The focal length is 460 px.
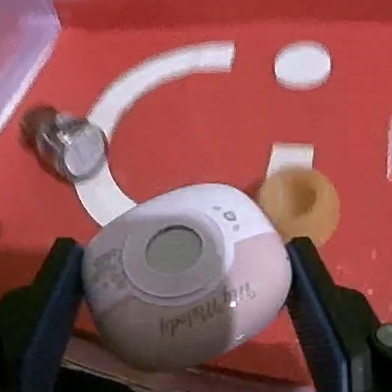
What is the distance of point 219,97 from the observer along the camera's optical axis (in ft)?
0.818

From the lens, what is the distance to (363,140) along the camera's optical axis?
0.211 meters

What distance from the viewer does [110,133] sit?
0.827 ft

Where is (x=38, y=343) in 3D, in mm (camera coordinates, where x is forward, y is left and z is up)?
(82, 30, -29)

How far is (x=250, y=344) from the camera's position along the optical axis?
0.171 meters

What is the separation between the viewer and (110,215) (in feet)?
0.721

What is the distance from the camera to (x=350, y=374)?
0.249 feet

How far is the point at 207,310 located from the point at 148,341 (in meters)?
0.015

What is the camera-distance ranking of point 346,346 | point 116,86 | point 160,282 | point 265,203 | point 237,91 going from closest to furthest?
point 346,346
point 160,282
point 265,203
point 237,91
point 116,86

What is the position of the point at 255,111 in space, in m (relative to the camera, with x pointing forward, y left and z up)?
(0.238, -0.032, 0.044)

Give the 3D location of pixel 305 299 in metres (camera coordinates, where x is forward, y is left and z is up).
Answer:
(0.101, -0.025, -0.024)

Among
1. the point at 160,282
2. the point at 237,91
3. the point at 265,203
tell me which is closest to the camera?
the point at 160,282

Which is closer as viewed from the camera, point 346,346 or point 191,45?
point 346,346

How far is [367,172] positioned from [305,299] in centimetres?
11.8

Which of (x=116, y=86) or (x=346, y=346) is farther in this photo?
(x=116, y=86)

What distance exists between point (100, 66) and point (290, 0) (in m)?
0.128

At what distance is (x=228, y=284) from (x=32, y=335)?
0.043 meters

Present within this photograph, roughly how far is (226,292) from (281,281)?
1.4 centimetres

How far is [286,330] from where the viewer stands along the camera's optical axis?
172 mm

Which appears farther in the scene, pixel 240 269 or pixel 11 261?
pixel 11 261

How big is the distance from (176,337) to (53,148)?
150 millimetres

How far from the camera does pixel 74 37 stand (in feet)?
1.016

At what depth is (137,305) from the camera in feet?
0.331
